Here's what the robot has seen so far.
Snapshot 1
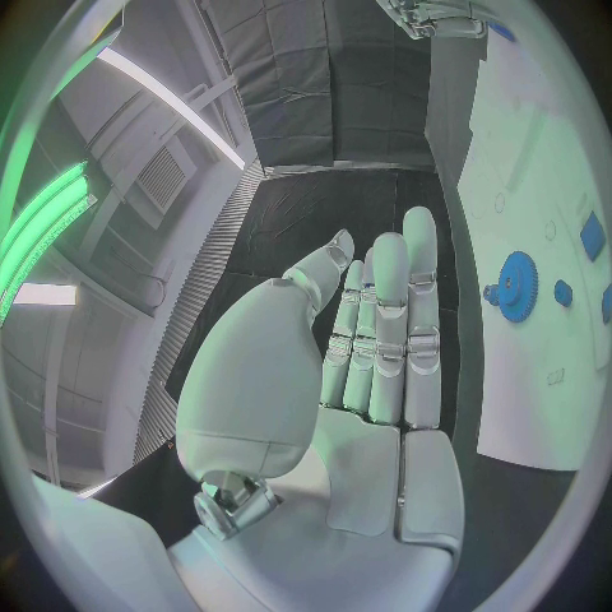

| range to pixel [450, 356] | 0.53 meters |
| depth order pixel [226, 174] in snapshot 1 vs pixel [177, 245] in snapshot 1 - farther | pixel [226, 174] in snapshot 1 |
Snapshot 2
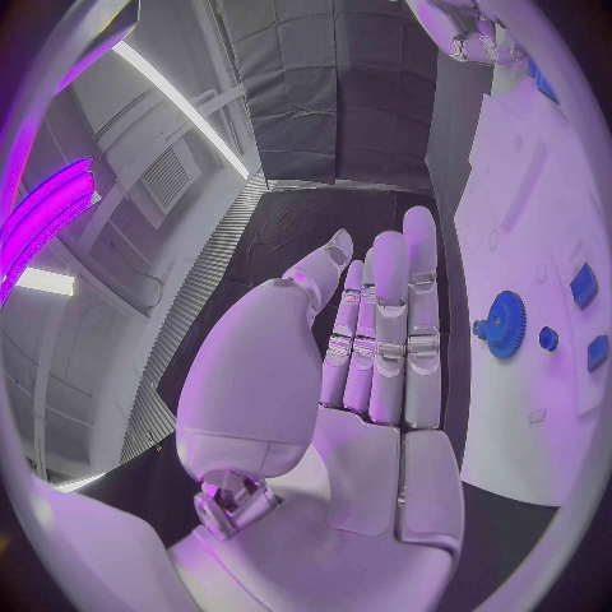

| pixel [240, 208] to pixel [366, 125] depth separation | 0.59 meters |
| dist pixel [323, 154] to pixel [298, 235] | 0.51 meters |
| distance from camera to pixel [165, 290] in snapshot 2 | 1.16 meters |
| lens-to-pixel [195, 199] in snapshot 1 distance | 1.50 meters |
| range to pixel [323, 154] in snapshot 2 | 1.01 meters |
